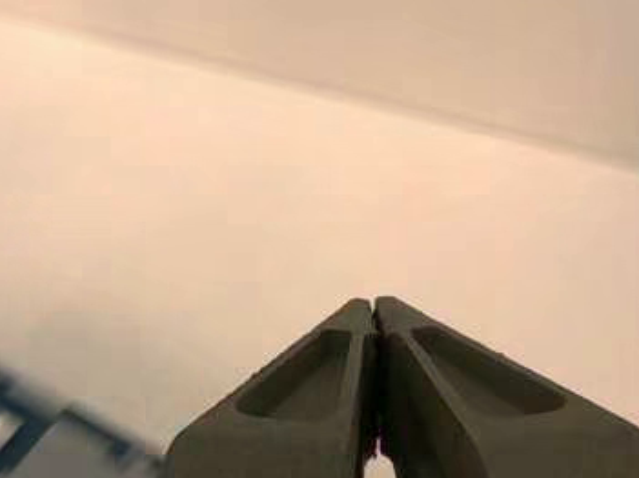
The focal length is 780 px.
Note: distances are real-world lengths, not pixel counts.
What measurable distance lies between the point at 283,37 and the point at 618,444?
2.169ft

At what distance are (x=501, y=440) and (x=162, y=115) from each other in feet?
2.223

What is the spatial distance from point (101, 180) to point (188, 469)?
0.620m

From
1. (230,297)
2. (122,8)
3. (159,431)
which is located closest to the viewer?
(159,431)

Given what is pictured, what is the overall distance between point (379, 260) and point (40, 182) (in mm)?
308

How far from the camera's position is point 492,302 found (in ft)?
1.811

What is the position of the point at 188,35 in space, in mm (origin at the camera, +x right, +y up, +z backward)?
(-129, 202, -756)

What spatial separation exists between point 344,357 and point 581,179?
561 mm

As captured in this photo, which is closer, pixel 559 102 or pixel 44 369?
pixel 44 369

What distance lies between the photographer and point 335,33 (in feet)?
2.207

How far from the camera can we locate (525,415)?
0.089 meters

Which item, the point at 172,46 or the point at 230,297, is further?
the point at 172,46

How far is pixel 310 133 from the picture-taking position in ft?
2.262

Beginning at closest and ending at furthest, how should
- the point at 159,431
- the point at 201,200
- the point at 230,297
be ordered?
1. the point at 159,431
2. the point at 230,297
3. the point at 201,200

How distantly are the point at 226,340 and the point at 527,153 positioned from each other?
0.979 feet

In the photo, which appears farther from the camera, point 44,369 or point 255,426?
point 44,369

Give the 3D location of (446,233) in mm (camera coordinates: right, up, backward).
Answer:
(99, 5, -599)

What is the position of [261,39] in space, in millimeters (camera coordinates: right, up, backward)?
(-54, 188, -717)

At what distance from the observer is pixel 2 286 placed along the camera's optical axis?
0.597 metres

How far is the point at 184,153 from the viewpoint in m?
0.684

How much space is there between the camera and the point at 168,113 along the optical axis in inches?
28.48

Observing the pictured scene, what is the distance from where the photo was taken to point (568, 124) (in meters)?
0.632

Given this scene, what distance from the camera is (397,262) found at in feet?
1.911
